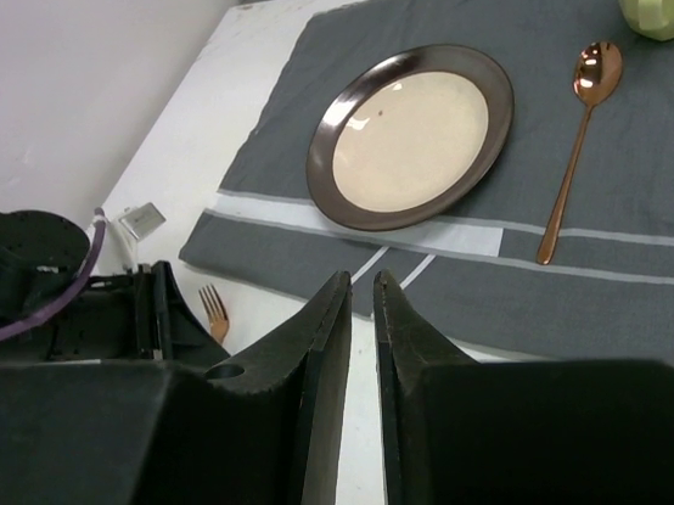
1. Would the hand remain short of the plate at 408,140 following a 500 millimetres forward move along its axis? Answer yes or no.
No.
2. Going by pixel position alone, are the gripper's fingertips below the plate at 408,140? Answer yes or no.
Yes.
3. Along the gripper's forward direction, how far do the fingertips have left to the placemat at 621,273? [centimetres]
10.4 centimetres.
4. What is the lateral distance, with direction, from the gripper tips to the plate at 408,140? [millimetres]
Right by 36 millimetres.
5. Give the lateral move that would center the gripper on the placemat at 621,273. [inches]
Right by 6.9 inches.
